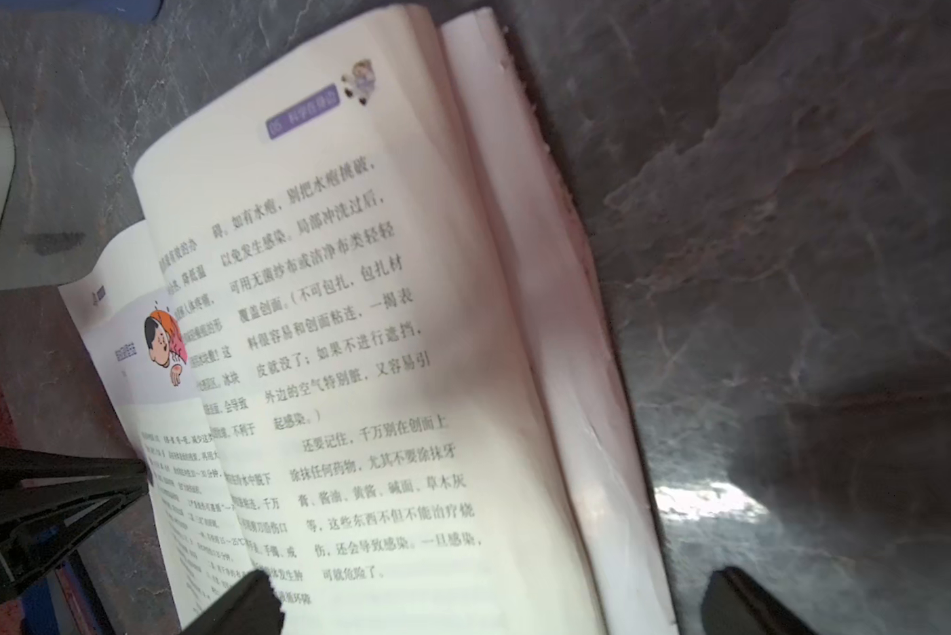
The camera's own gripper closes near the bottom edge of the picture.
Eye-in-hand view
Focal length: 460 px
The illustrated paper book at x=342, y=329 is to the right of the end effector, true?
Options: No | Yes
No

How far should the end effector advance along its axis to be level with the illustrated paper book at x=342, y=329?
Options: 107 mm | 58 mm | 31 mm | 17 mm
58 mm

